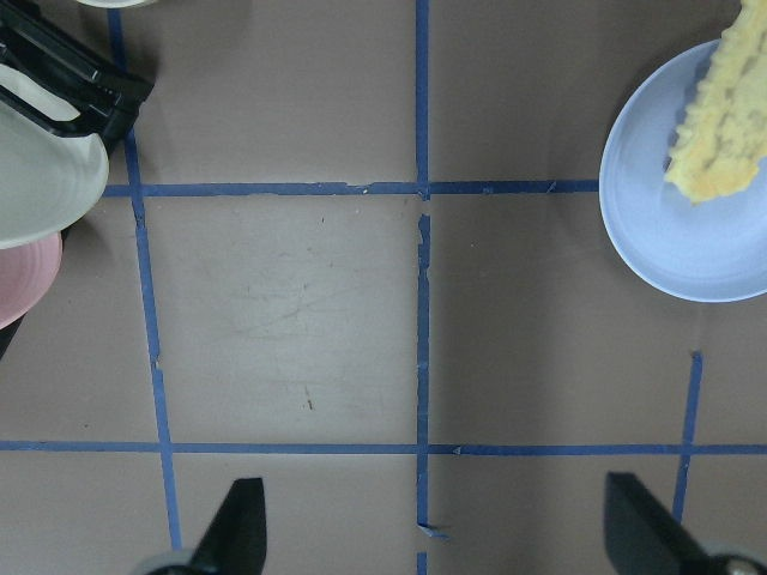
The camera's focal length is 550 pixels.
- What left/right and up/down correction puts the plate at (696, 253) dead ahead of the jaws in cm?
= 24.6 right, then 5.5 up
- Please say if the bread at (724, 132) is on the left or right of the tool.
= right
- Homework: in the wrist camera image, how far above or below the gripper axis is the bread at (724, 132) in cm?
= 14.9 up
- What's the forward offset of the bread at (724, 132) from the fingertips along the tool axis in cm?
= 27.6
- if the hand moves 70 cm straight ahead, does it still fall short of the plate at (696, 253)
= No.
